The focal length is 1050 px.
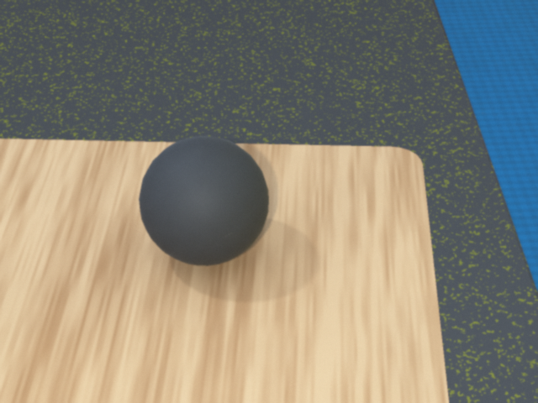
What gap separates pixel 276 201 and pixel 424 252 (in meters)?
0.08

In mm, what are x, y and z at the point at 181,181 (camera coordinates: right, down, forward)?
(-36, -8, 434)

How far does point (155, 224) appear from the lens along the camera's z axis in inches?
17.39

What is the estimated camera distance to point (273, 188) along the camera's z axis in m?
0.51

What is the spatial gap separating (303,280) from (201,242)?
0.172ft

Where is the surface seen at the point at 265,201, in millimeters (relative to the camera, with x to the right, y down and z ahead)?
(-2, 0, 450)

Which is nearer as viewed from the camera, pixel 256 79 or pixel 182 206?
pixel 182 206

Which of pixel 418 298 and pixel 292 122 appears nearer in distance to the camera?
pixel 418 298

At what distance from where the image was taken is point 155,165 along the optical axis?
17.56 inches

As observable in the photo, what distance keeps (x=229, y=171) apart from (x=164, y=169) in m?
0.03

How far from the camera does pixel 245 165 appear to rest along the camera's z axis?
1.455 feet

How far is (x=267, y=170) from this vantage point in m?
0.53

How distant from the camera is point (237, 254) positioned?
45.3cm

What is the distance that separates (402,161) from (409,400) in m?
0.16

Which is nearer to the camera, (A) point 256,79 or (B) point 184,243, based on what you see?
(B) point 184,243

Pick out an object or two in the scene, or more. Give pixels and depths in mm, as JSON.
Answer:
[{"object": "ball", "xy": [203, 201], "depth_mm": 431}]

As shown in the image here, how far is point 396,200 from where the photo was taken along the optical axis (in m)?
0.51

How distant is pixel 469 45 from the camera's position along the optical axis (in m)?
2.28
